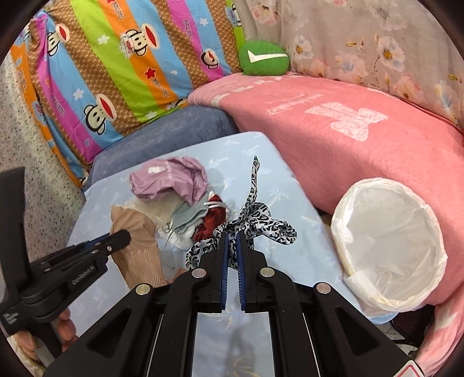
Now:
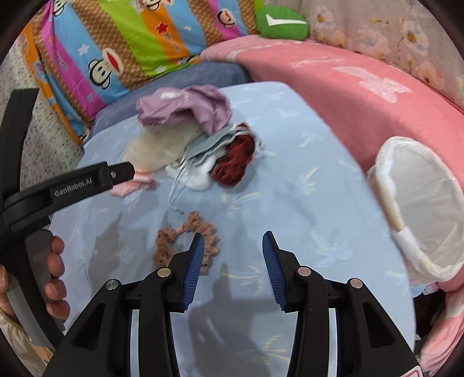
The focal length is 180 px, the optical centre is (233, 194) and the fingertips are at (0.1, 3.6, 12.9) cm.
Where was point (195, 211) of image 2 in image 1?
[182, 267]
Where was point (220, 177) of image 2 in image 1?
[199, 241]
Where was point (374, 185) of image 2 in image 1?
[331, 237]
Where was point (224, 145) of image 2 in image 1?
[200, 217]
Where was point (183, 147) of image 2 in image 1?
[170, 214]
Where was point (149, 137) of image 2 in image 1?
[142, 205]
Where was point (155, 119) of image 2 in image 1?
[145, 195]
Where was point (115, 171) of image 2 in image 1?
[112, 245]
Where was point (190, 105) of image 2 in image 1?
[171, 185]
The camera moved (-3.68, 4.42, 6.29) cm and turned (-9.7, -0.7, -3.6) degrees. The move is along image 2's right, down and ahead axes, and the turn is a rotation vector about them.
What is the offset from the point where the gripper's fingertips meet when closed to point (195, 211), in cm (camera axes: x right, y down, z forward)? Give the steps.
In image 1: (182, 267)
Lens distortion: too large to triangulate
Depth by eye ≈ 20.6 cm
Right of the camera = (x - centre x) × depth / focal length = (195 - 233) × 20.6 / 180 = -4.3 cm
Down from the camera = (y - centre y) × depth / focal length = (211 - 194) × 20.6 / 180 = 1.9 cm
From the fingertips = (right, down, depth) - fingertips = (-4.3, 1.9, 20.6) - (0.1, 3.6, 12.9) = (-4.4, -1.7, 7.7) cm
Would closing now pinch that exact spot? no
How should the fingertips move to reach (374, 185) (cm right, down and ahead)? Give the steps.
In image 1: (331, 237)
Lens distortion: too large to triangulate
Depth by eye ≈ 18.1 cm
Right of the camera ≈ 18.5 cm
Down from the camera ≈ -1.3 cm
From the fingertips = (right, down, depth) - fingertips = (18.5, -1.3, 18.1) - (0.1, 3.6, 12.9) = (18.4, -4.9, 5.2) cm
Would closing now pinch that exact spot? no
